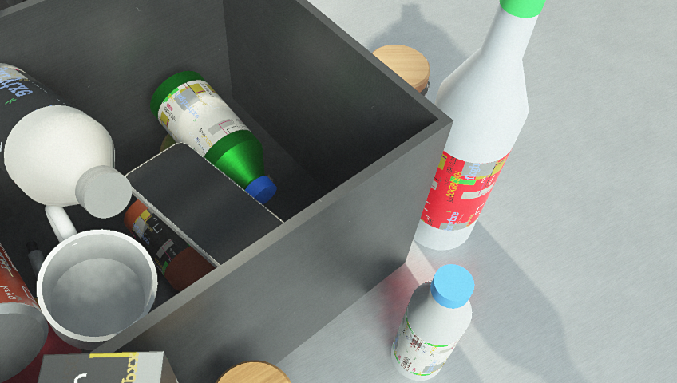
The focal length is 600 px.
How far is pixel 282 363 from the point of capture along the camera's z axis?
1.811 feet

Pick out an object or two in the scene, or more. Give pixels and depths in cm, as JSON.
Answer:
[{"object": "plug", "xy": [35, 257], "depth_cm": 57.8}, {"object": "phone", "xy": [201, 203], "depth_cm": 53.2}, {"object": "bottle", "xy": [57, 148], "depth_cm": 37.6}]

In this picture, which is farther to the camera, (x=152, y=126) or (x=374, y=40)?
(x=374, y=40)

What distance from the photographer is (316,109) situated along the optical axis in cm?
58.0

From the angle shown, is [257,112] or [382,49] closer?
[382,49]

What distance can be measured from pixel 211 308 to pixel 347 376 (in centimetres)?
21.9

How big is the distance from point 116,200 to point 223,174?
188 mm

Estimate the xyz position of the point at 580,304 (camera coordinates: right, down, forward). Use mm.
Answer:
(244, 114, 608)

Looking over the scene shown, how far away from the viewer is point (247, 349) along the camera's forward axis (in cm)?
47.1

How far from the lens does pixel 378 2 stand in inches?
33.79

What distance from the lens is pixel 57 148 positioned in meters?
0.377

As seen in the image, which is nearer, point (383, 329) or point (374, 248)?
point (374, 248)

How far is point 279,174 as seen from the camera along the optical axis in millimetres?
670

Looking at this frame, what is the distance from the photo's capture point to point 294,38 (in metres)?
0.541

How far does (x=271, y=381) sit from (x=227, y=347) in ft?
0.187

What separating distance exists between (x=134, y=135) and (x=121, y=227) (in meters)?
0.106

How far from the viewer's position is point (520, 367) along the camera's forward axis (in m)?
0.566

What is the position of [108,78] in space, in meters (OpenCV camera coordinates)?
(-0.222, -0.109, 0.581)
